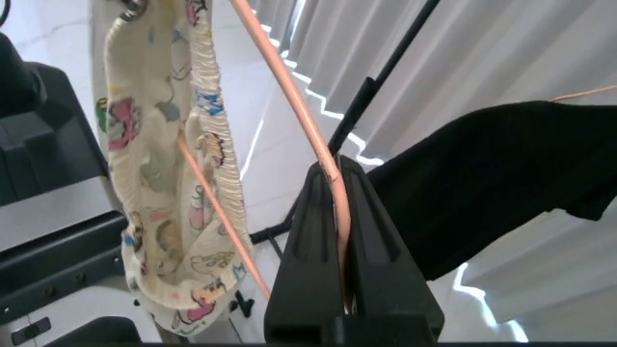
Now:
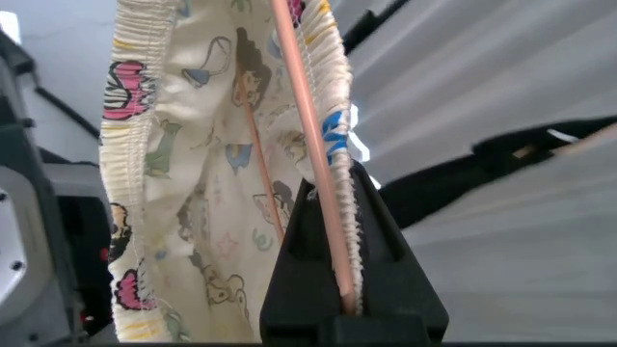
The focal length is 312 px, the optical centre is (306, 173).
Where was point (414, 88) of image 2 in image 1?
[422, 131]
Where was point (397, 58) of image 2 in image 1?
[398, 111]
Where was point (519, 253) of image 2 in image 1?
[595, 256]
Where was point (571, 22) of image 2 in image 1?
[540, 36]
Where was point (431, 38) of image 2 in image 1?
[422, 85]
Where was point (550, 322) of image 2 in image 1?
out of view
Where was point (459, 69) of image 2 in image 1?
[458, 103]
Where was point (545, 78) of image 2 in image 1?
[540, 86]
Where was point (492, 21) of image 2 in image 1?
[471, 56]
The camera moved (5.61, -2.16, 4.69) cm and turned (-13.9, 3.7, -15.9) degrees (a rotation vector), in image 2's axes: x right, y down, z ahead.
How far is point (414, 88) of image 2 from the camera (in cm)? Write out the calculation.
In image 1: (422, 131)
Lens distortion: small
With the camera's turn undone = (422, 131) rotated by (13.9, -3.7, 15.9) degrees = (423, 85)
Parallax in x = 423 − 414 = 9 px, too small to triangulate
Depth by eye ≈ 131.7 cm
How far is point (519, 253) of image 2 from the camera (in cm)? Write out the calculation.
In image 1: (595, 256)
Lens distortion: too large to triangulate
Depth by eye ≈ 107.0 cm
